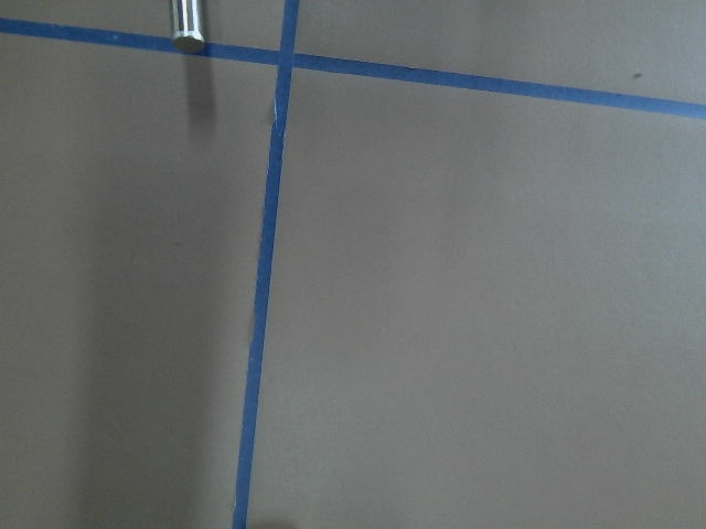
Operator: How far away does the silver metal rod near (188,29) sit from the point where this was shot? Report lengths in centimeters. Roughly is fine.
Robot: 30
